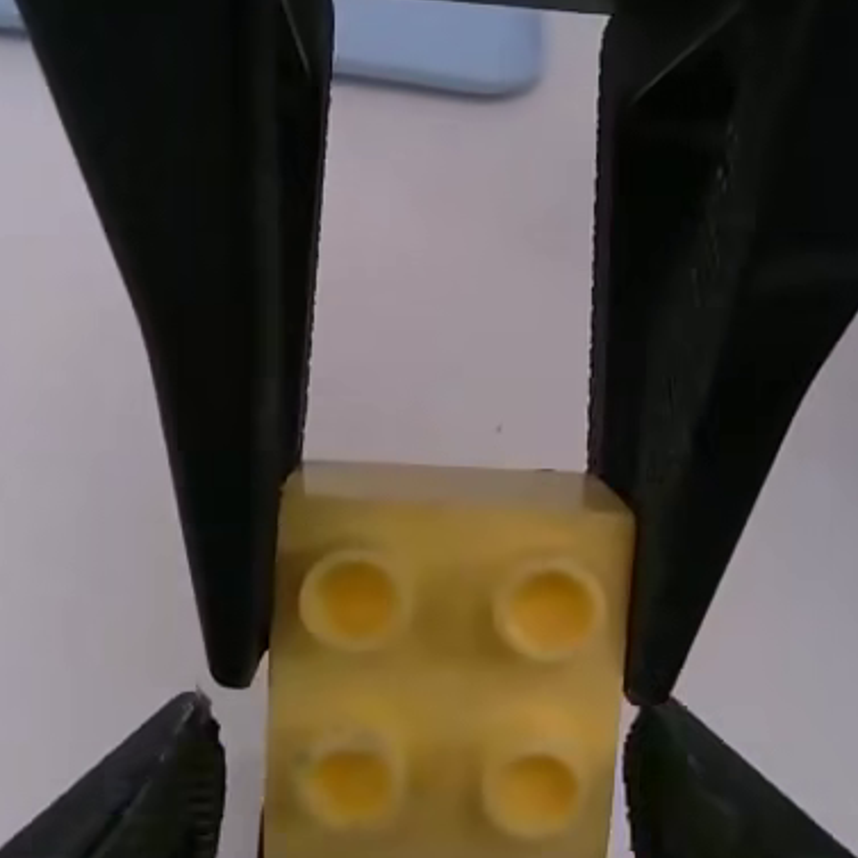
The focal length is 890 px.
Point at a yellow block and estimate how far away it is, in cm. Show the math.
Pixel: (454, 597)
Endpoints: (269, 681), (619, 695)
Apparent size = √((619 − 269)² + (695 − 681)²) = 350 px
Real size ≈ 3.2 cm
Distance from the camera = focal length × real size ÷ apparent size = 890 × 3.2 ÷ 350 = 8.1 cm
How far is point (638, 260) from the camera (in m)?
0.097
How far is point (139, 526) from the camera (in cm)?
29.4
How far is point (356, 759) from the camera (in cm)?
8.1
